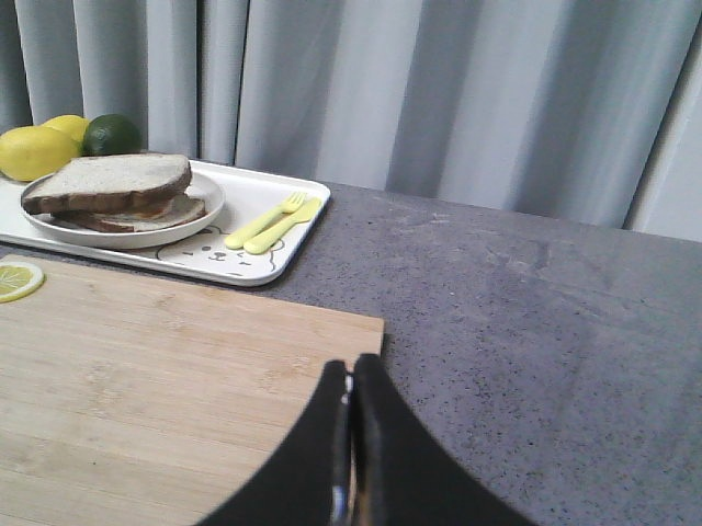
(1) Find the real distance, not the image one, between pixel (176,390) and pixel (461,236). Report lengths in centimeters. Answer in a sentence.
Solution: The vector from pixel (176,390) to pixel (461,236) has a length of 40.4 cm.
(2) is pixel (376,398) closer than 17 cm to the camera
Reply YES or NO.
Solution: YES
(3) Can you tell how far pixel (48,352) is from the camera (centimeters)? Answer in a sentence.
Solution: In this image, the depth of pixel (48,352) is roughly 36.3 cm.
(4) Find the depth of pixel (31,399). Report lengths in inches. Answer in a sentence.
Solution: Pixel (31,399) appears at a camera distance of 12.8 in.
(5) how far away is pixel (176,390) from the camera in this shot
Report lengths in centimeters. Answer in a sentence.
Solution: From the viewpoint of this photo, pixel (176,390) is 34.3 cm away.
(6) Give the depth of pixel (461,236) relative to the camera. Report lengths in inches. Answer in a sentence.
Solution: Pixel (461,236) lies at roughly 25.4 in from the camera.
